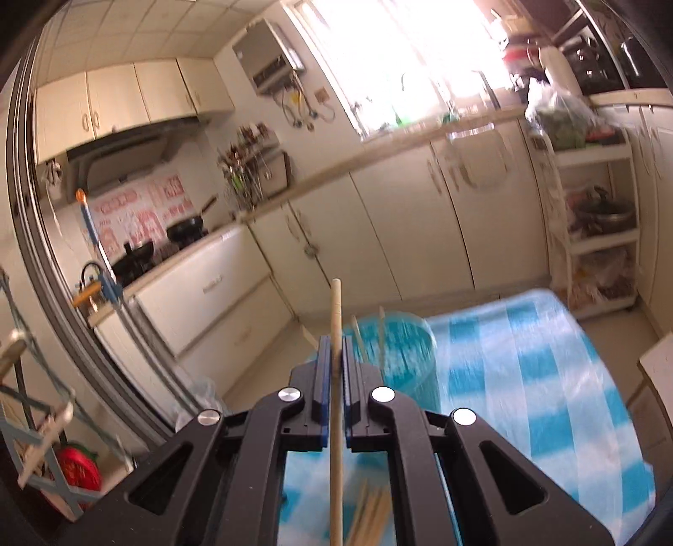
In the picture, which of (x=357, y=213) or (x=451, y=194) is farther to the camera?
(x=357, y=213)

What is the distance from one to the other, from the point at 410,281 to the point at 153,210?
170.8cm

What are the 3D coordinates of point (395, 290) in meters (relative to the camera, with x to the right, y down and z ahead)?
(0.288, 0.044, 1.246)

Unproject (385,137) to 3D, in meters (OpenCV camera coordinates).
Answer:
(0.293, -0.865, 1.366)

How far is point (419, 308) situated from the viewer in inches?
48.42

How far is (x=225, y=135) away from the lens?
171.3 cm

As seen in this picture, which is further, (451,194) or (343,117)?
(343,117)

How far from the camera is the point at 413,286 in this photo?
1.186m

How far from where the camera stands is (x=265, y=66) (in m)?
1.179

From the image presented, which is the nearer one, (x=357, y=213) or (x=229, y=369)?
(x=357, y=213)

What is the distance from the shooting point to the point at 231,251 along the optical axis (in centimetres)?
130.3

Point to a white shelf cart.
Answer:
(597, 227)

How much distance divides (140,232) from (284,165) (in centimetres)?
109.8

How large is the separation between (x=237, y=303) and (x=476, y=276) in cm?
118.6

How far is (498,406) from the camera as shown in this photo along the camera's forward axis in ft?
0.832

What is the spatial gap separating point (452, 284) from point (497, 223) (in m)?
0.351

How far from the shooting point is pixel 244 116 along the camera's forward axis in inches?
62.51

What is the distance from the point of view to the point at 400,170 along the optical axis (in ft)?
3.055

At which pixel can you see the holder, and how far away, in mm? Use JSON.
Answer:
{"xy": [400, 353], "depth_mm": 279}
